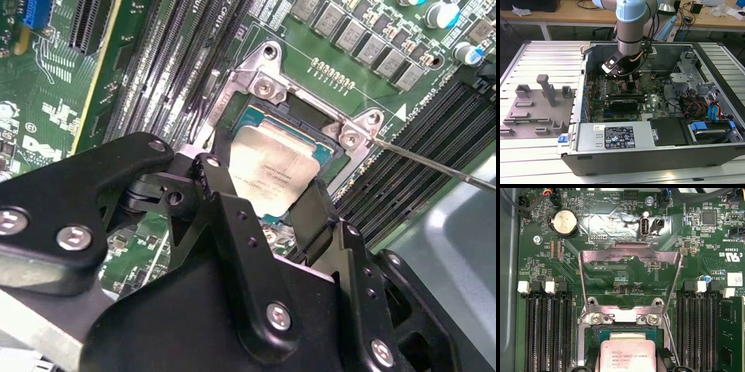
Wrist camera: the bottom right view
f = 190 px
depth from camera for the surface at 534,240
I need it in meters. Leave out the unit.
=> 0.161
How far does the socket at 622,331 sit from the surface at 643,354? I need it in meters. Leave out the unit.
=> 0.024
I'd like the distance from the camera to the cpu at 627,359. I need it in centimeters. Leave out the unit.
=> 14.5
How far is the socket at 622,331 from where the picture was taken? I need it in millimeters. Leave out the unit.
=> 153
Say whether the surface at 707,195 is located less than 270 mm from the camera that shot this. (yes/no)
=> Yes
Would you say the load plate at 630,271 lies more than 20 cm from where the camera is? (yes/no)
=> No
